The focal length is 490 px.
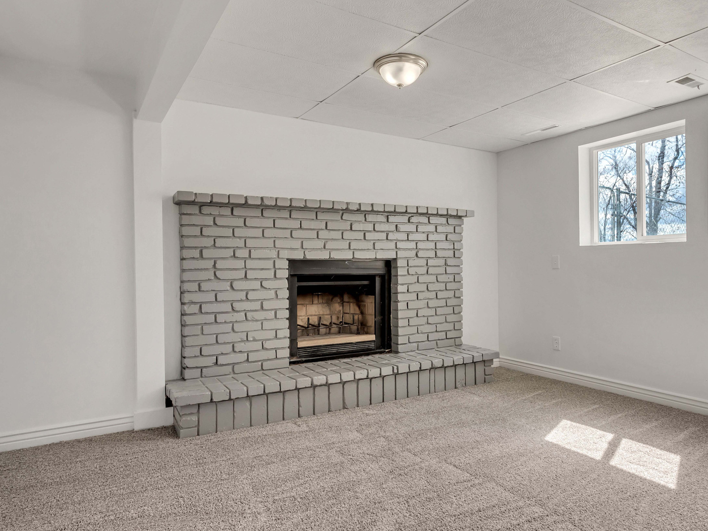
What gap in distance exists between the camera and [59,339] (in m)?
3.08

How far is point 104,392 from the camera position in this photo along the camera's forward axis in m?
3.21

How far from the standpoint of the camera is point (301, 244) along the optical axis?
150 inches

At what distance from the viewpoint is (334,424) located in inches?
127

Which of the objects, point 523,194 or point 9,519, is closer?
point 9,519

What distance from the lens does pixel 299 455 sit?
2704mm

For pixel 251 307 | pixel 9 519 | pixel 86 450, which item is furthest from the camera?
pixel 251 307

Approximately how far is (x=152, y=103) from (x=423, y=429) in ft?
8.44

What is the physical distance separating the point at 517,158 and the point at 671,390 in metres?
2.49

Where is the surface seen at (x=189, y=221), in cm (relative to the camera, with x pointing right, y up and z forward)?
(-110, 30, 341)

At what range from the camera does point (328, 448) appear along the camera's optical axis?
110 inches

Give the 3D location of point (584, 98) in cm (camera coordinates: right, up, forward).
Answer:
(162, 117, 334)

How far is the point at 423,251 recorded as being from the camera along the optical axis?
14.4ft

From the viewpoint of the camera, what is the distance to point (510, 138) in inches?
175

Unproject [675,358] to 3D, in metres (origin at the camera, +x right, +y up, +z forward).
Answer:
(2.36, -0.68, 3.42)

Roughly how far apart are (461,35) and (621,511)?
2.33m

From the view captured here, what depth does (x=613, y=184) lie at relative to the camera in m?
4.07

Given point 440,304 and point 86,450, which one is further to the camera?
point 440,304

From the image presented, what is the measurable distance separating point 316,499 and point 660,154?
3.52 metres

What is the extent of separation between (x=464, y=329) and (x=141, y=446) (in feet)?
9.81

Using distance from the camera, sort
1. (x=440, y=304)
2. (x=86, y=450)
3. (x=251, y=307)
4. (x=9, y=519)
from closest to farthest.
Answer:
(x=9, y=519) → (x=86, y=450) → (x=251, y=307) → (x=440, y=304)

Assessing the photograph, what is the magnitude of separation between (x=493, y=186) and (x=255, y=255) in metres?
2.66

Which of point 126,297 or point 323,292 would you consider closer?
point 126,297
